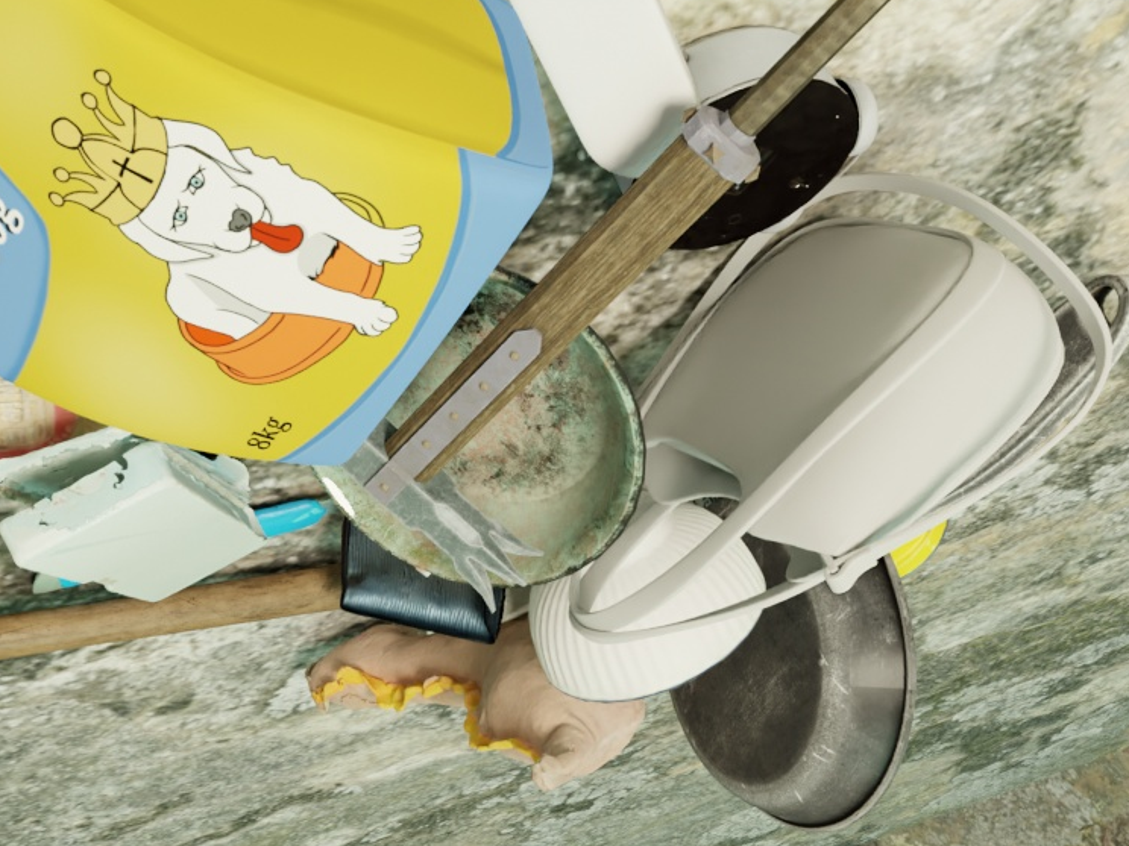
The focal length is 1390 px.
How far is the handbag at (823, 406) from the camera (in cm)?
57.5
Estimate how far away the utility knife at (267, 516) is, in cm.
71.1
